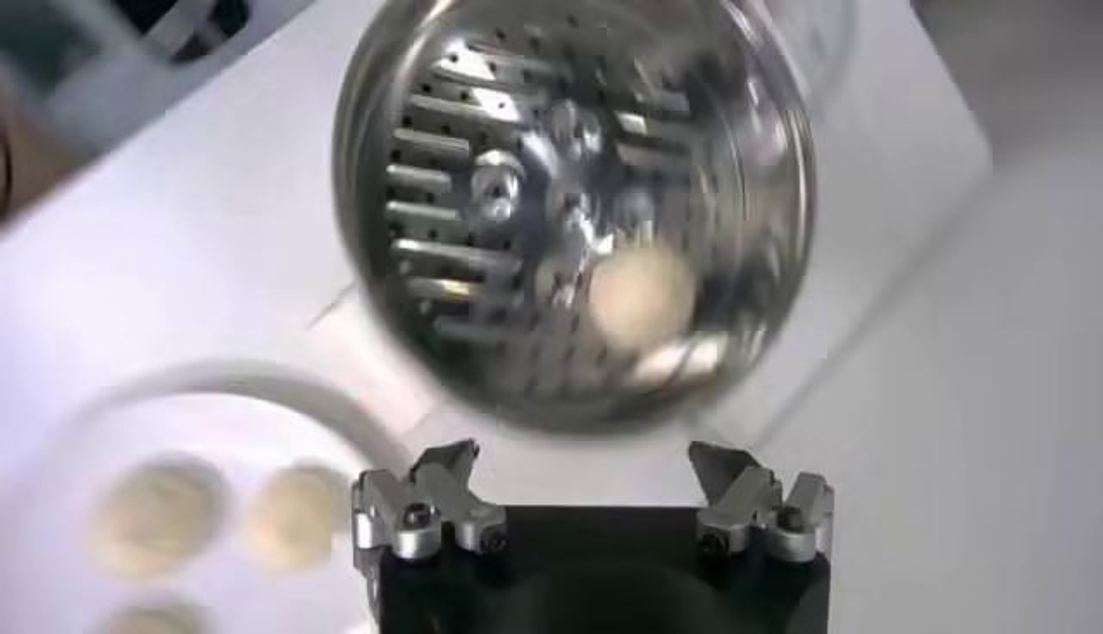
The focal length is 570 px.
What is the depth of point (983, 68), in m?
0.82
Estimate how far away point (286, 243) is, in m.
0.48
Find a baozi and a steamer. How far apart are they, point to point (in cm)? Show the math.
Baozi: pixel (641, 293), depth ≈ 40.5 cm
Steamer: pixel (450, 207), depth ≈ 38.4 cm
Difference in the image plane ≈ 14.5 cm
Depth difference = 40.5 - 38.4 = 2.1 cm
Straight-line distance = √(difference in the image plane² + depth difference²) = √(14.5² + 2.1²) = 14.7 cm
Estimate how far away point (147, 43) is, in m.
0.85
